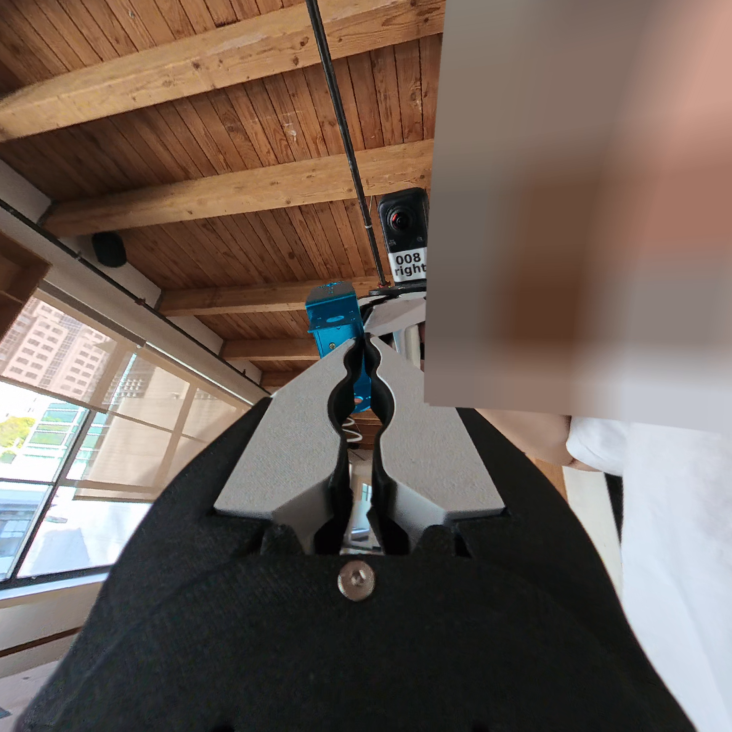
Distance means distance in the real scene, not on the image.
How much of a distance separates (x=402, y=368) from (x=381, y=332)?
2.97 inches

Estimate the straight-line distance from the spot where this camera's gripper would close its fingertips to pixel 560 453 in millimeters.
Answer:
344

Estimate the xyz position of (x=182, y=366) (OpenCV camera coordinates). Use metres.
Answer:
(-2.515, 0.013, 4.198)

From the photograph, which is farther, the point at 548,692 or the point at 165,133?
the point at 165,133

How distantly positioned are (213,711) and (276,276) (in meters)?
3.61

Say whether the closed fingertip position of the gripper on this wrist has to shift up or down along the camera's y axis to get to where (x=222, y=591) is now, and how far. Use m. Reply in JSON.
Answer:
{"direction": "down", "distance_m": 0.050}

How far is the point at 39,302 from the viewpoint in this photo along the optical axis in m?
2.70

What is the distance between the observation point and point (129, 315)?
3377 mm

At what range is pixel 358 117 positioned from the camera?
191.3cm

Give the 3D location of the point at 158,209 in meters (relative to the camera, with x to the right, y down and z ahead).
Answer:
(-1.587, -1.195, 2.344)

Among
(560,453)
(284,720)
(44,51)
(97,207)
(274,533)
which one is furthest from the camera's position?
(97,207)

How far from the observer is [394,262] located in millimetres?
302

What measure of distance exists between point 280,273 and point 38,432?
2.72 meters

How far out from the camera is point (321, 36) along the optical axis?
3.904 ft

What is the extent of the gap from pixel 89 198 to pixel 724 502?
386.6 cm

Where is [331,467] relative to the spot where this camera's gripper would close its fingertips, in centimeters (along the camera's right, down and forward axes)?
(-0.8, 3.9, -8.0)

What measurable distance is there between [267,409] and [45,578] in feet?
14.95

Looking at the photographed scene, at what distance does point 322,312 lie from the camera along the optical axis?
5.92 inches

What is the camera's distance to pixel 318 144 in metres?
2.08

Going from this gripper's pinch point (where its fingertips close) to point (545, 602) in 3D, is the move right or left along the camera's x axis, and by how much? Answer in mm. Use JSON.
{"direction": "right", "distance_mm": 28}

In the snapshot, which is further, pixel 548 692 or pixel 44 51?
pixel 44 51

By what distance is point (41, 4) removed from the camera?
158.7 cm

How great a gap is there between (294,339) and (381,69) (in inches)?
131.99

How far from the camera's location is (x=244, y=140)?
6.908ft

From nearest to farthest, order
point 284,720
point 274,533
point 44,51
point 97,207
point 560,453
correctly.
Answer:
1. point 284,720
2. point 274,533
3. point 560,453
4. point 44,51
5. point 97,207

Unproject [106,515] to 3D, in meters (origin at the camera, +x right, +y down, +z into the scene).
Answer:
(-2.895, 1.668, 3.432)

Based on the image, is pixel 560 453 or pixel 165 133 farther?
pixel 165 133
